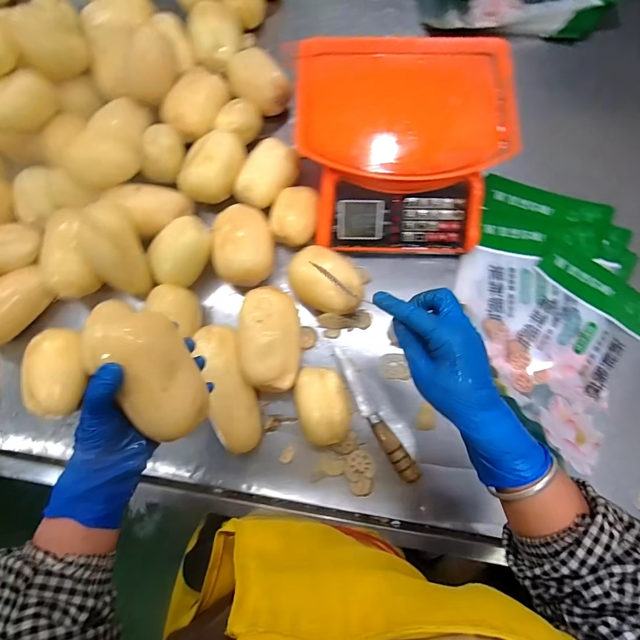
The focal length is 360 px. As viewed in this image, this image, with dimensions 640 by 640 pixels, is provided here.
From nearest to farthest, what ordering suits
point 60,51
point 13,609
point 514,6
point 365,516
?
point 13,609, point 365,516, point 60,51, point 514,6

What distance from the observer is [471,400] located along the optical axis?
11.95 inches

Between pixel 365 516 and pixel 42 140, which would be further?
pixel 42 140

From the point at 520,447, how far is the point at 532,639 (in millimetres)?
149

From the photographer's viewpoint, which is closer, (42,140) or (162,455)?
(162,455)

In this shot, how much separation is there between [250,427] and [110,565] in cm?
20.2

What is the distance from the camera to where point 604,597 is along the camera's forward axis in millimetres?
256

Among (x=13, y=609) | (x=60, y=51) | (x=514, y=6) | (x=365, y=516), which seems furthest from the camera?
(x=514, y=6)

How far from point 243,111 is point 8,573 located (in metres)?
0.633

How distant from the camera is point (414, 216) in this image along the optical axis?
0.522 m

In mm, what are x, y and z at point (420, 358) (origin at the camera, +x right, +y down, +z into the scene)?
(91, 36, 325)

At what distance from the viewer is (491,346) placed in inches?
20.63

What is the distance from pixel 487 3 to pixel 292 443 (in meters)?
0.856

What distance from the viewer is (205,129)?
58.8cm

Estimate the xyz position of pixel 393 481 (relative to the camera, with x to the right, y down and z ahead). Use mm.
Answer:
(101, 221, 488)

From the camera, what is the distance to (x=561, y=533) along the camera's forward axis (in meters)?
0.287

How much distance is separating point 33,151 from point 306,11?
59.1 centimetres

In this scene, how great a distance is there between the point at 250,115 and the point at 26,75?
1.065 feet

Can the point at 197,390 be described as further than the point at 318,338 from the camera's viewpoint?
No

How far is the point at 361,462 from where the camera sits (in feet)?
1.605

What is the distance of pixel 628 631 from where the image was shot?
0.803 feet

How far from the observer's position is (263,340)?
463 mm

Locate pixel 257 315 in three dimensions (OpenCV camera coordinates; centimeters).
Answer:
(-8.3, -0.6, 47.4)
